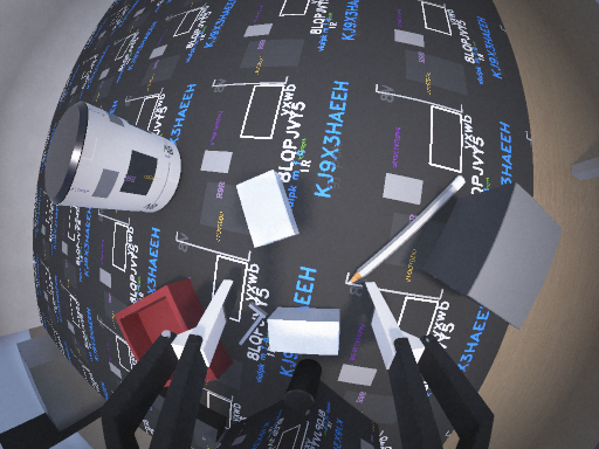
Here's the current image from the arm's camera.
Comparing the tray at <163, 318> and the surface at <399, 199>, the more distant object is the tray at <163, 318>.
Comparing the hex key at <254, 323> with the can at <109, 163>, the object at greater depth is the hex key.
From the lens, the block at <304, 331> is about fourteen centimetres away.
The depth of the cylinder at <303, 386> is thirteen centimetres.
